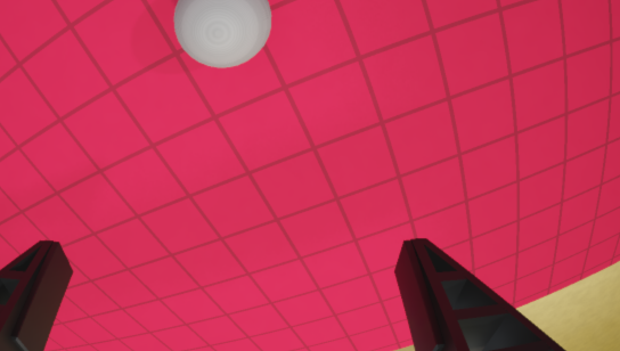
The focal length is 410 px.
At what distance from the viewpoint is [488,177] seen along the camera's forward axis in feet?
0.860

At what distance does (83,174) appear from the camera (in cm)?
23.0

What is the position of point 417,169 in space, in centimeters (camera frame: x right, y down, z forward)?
(6.9, -0.4, 25.2)

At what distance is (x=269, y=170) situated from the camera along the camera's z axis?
0.242 m

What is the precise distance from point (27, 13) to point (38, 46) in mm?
20

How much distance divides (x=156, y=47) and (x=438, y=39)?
5.78 inches

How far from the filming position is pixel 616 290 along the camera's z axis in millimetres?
1728

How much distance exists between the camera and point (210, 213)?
0.259 meters

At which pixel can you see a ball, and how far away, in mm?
[222, 19], 146 mm

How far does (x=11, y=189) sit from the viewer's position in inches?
9.04

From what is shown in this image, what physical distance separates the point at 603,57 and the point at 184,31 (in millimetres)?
253

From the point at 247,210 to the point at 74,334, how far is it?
255mm

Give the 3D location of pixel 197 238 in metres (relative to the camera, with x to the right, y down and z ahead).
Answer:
(-0.078, 0.044, 0.271)

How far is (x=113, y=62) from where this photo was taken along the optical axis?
0.624ft

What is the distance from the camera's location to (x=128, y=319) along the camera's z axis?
12.86 inches
